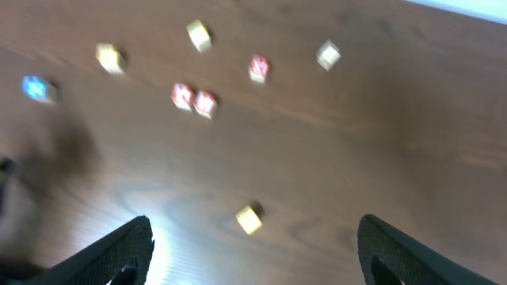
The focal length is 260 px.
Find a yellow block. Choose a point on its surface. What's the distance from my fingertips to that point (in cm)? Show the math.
Where the fingertips would meet: at (250, 235), depth: about 9.5 cm
Yellow block: at (249, 220), depth: about 44.6 cm
Forward = object depth - fingertip depth = 44.6 - 9.5 = 35.1 cm
Right of the fingertips: about -0.3 cm
Down from the fingertips: about 10.3 cm
Total distance = sqrt(forward^2 + right^2 + down^2) = sqrt(35.1^2 + (-0.3)^2 + 10.3^2) = 36.6 cm
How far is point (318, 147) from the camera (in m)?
0.509
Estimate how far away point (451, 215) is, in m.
0.492
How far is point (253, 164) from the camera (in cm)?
49.6
